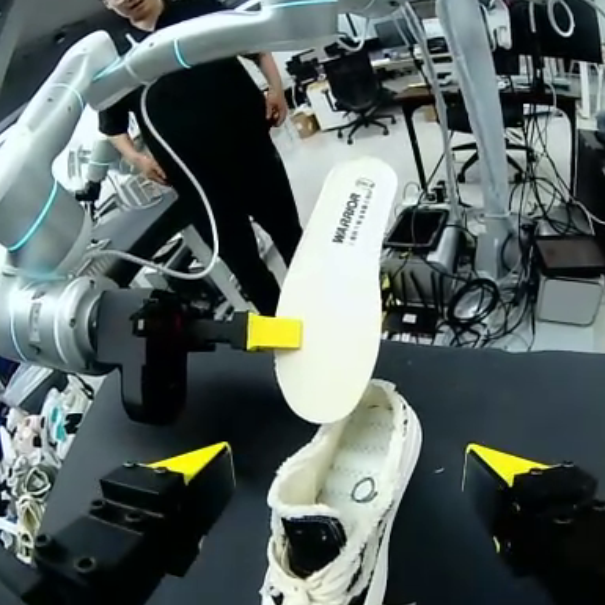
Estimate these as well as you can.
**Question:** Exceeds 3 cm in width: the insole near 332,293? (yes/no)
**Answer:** Yes.

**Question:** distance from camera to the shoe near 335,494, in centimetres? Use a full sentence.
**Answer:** The z-distance from the camera to the shoe near 335,494 is 28.0 cm.

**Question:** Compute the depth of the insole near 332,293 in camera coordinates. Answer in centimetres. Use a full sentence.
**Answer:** The depth of the insole near 332,293 is 24.7 cm.

